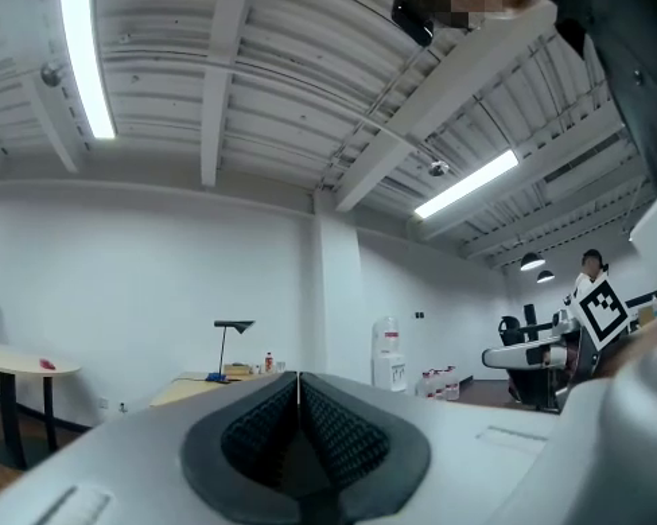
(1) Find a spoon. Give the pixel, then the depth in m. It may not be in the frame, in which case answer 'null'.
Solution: null
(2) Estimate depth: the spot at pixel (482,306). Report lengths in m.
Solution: Estimated at 4.6 m.
